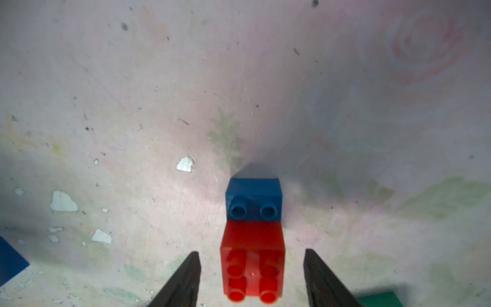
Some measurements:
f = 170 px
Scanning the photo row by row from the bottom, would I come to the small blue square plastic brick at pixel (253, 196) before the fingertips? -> No.
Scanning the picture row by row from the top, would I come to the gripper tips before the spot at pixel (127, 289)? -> Yes.
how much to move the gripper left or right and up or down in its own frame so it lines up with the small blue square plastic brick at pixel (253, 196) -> You'd move 0.3 cm right and 2.8 cm up.
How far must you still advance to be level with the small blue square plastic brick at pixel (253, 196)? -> Around 1.2 cm forward.
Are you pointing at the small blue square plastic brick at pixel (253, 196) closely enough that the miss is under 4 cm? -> yes
